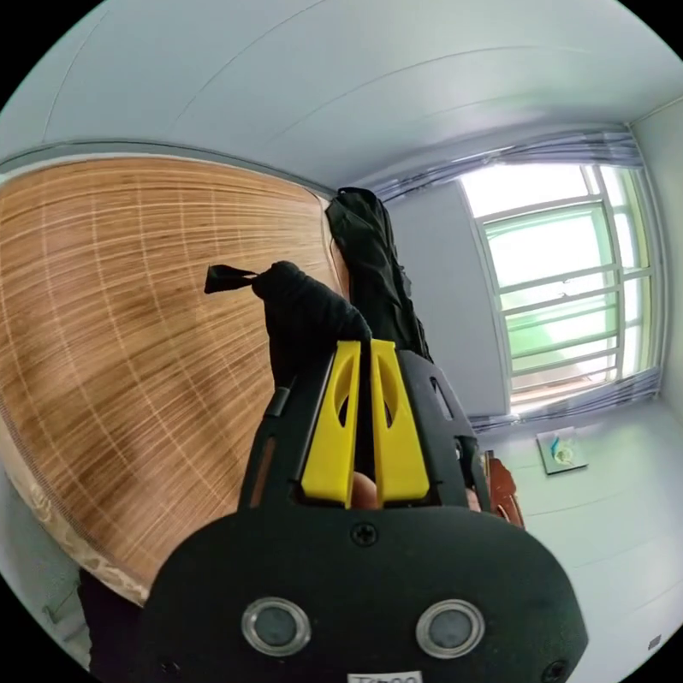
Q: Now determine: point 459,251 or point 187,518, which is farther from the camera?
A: point 459,251
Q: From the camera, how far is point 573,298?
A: 1.95 meters
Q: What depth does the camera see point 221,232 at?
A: 0.44 meters
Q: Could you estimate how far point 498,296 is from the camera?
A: 2.28 meters
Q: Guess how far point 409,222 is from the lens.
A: 2.36 meters
